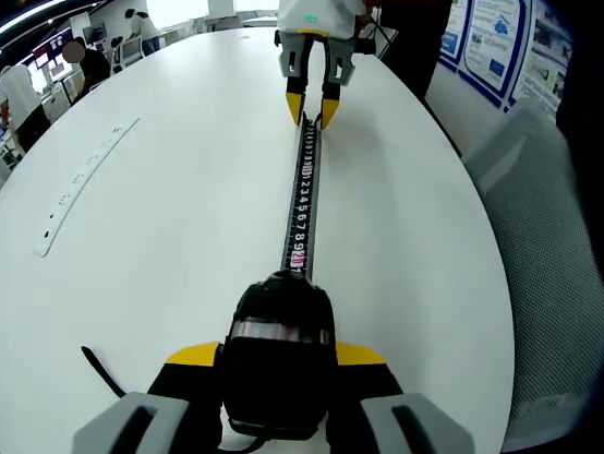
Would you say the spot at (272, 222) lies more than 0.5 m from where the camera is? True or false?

false

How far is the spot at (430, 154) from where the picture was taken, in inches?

11.9 in

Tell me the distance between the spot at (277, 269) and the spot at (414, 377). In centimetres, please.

14.5 cm

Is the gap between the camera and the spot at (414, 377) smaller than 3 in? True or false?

false

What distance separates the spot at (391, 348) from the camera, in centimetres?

14.8 cm

